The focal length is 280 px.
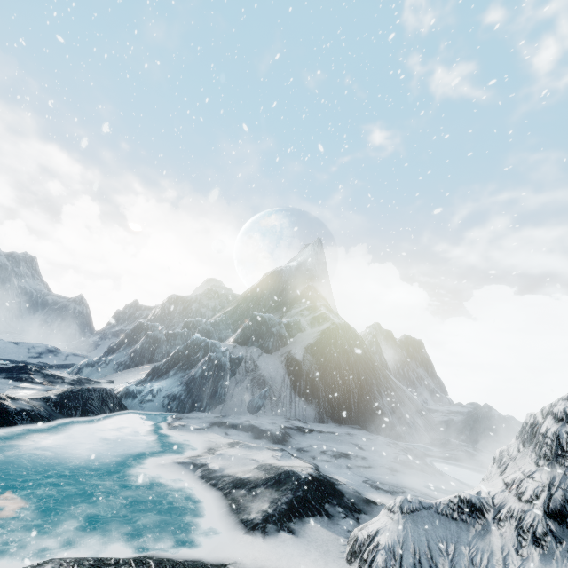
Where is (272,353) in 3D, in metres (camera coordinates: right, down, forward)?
(-1.19, 7.44, 30.34)

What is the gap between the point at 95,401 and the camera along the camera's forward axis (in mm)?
16266

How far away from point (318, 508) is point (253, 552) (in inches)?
92.9

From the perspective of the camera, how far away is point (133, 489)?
8062 millimetres

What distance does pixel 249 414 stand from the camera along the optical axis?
72.6ft

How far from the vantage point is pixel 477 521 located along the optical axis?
20.1 feet

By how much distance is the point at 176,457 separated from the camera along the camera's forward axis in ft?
35.6

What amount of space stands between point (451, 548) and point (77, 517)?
26.4 feet

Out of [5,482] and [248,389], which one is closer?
[5,482]

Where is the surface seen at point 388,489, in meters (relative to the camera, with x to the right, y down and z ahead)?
(3.82, 7.53, 10.41)

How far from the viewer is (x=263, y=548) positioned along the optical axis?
19.7 ft

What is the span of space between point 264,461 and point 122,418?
11.0 m

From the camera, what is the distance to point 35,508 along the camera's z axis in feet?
21.6

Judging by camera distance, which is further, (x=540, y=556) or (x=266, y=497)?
(x=266, y=497)

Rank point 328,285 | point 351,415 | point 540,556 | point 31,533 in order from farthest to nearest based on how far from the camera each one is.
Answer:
point 328,285, point 351,415, point 31,533, point 540,556

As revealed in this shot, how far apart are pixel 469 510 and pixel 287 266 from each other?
52890 mm

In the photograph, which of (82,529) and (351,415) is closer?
(82,529)

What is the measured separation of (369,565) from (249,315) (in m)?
42.9

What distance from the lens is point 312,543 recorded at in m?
6.36

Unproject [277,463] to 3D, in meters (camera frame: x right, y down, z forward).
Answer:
(-0.24, 6.55, 10.34)

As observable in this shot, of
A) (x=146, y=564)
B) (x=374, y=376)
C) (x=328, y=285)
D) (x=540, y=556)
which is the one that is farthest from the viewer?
(x=328, y=285)

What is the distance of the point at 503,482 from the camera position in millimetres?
6902

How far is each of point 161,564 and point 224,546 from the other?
1925mm
